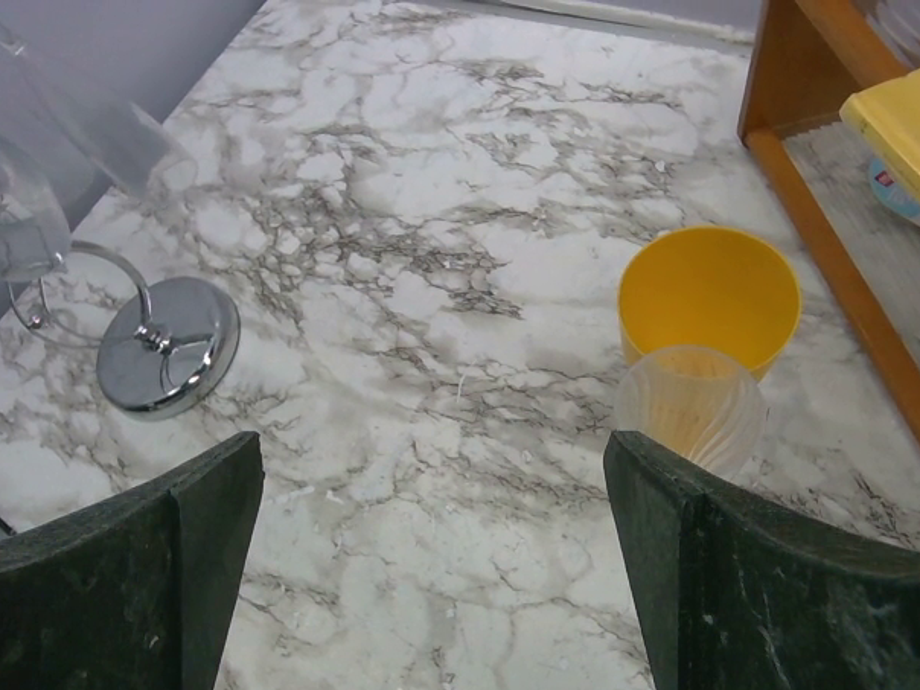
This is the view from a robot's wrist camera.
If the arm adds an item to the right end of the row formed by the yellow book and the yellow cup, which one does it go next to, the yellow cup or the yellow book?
the yellow book
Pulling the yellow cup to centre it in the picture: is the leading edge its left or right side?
left
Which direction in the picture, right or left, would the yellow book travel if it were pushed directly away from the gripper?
right
